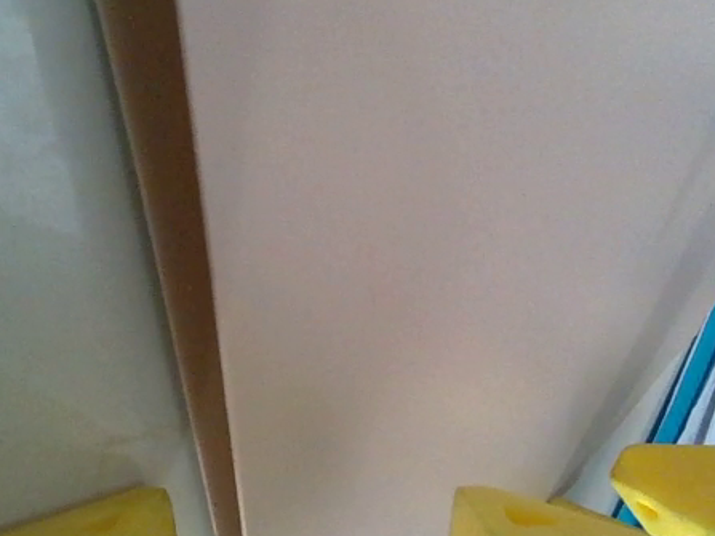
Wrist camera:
Depth comparison of pixel (453, 266) and pixel (637, 439): the farther is pixel (637, 439).
Taking depth into account, pixel (314, 506) and pixel (463, 186) are 6.6 cm apart.
Relative to the camera, pixel (645, 466) sits at a depth of 18.5 cm.
The nearer to the camera, of pixel (463, 186) and pixel (187, 383), is pixel (187, 383).
Comparing pixel (314, 506) and pixel (43, 141), the more distant object is pixel (314, 506).
The estimated distance from pixel (453, 266) to pixel (43, 141) is 8.2 cm.
